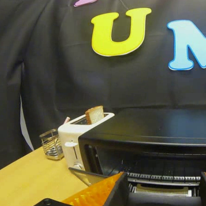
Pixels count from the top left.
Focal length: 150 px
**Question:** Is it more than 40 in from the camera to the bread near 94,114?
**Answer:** nope

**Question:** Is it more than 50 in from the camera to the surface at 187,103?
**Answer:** nope

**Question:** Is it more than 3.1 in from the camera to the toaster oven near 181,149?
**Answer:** yep

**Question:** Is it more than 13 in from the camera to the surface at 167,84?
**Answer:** yep

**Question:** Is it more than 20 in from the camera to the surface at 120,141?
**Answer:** nope

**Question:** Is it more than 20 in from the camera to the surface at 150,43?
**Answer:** yep

